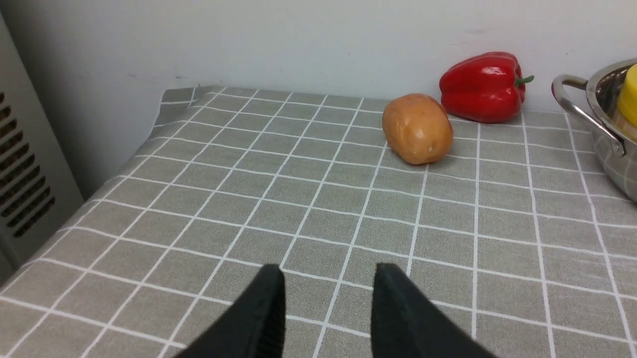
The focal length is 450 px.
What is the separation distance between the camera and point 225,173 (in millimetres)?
442

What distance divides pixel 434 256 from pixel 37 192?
582mm

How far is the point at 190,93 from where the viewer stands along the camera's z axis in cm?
62.8

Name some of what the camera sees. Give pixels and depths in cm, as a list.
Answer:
- pot (604, 124): 37.0 cm
- grey vented panel (25, 189): 62.7 cm

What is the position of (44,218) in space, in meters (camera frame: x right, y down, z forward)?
(-0.408, 0.049, 0.667)

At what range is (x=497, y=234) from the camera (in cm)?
36.4

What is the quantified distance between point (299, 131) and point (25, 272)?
0.29 meters

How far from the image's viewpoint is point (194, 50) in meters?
0.61

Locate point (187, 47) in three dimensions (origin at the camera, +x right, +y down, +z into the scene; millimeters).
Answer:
(-180, -185, 609)

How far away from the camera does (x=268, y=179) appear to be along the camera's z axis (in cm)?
43.3

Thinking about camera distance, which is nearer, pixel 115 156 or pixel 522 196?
pixel 522 196

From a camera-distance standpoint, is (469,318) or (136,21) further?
(136,21)

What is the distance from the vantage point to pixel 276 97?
1.933ft

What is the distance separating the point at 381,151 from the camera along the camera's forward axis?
0.47 metres

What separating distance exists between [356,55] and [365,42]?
0.02 m

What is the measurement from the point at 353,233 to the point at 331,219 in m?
0.03

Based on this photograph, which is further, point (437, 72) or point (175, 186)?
point (437, 72)

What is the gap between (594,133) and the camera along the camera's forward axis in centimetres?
39.5
